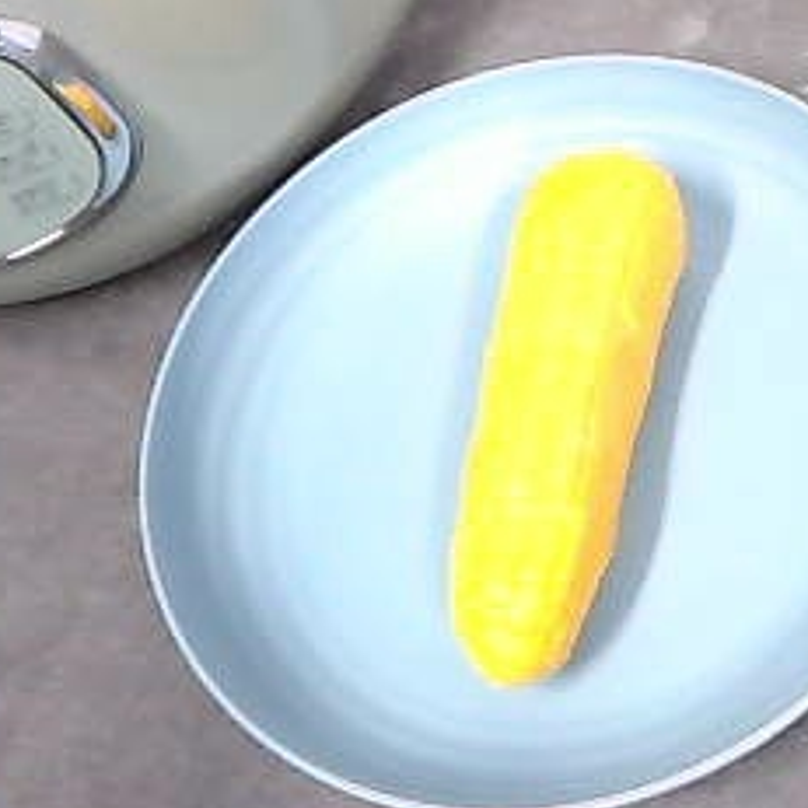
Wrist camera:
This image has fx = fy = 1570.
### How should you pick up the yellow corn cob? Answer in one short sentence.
Grip it gently across its narrow sides near the middle so it doesn't roll or slip.

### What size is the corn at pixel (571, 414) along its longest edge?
0.13 metres.

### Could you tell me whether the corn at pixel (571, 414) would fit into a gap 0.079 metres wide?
Yes.

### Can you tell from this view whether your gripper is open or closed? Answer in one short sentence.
No, none of my gripper's fingers are visible in this view.

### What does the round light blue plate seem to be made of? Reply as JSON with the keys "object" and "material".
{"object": "light blue plate", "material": "plastic or glazed ceramic"}

